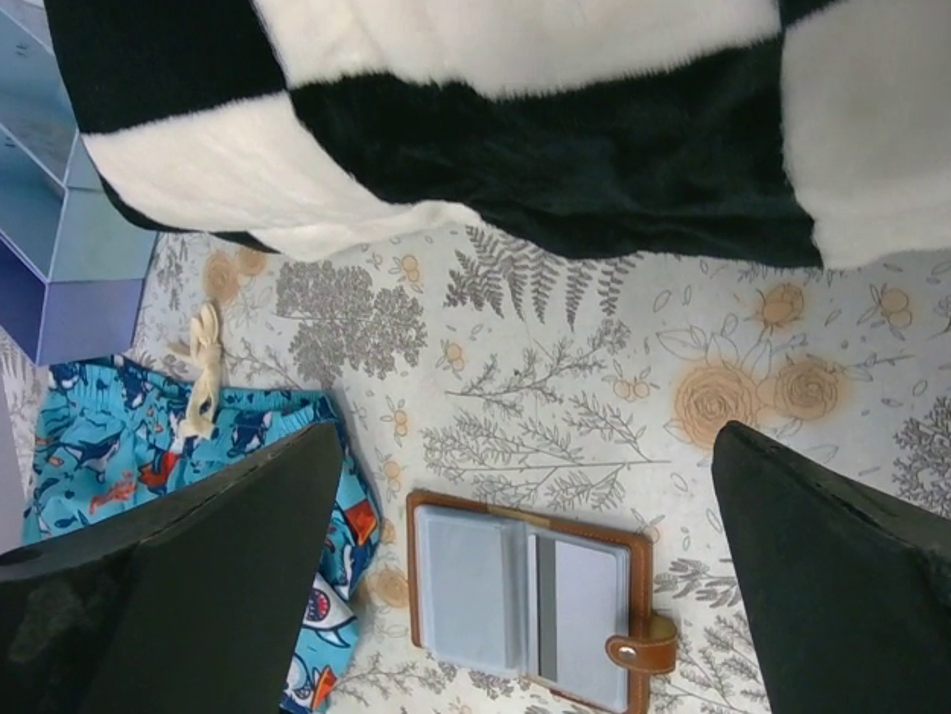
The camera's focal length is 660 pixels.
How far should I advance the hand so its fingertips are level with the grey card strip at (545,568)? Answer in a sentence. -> The grey card strip at (545,568) lies ahead of the gripper tips, along the gripper axis, by 6.2 cm.
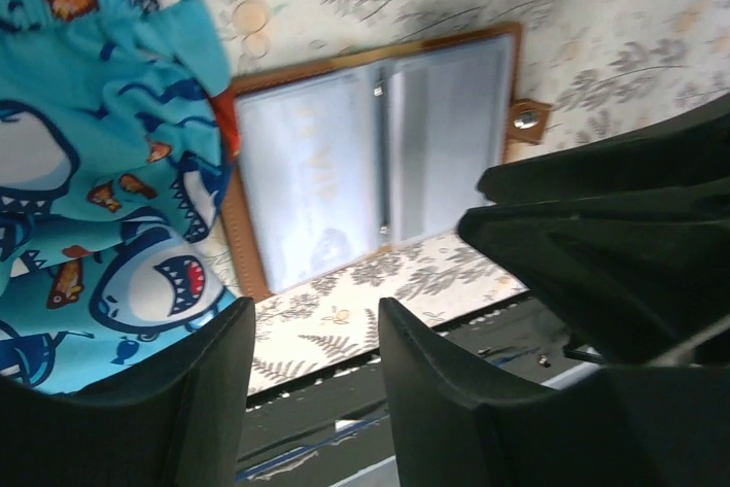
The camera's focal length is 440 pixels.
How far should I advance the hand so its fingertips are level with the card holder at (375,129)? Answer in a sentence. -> The card holder at (375,129) lies ahead of the gripper tips, along the gripper axis, by 8.2 cm.
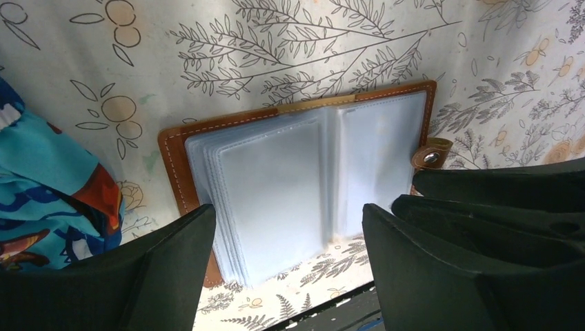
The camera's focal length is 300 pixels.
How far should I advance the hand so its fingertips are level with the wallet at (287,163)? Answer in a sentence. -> The wallet at (287,163) lies ahead of the gripper tips, along the gripper axis, by 2.0 cm.
